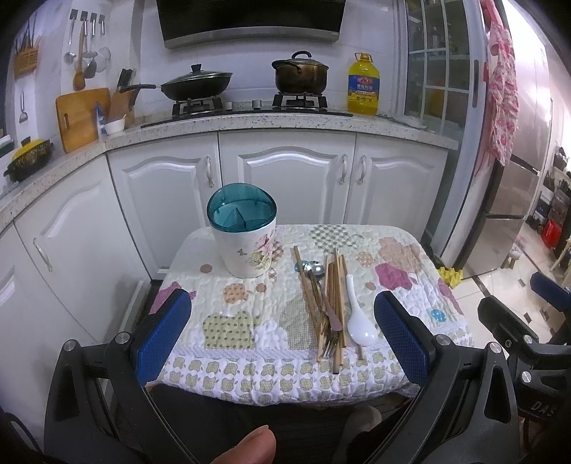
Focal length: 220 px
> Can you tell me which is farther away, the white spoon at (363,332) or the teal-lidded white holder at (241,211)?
teal-lidded white holder
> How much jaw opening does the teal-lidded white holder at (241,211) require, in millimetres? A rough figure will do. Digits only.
105
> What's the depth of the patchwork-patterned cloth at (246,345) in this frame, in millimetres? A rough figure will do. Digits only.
291
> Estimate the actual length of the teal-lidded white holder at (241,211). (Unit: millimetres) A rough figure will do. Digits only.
182
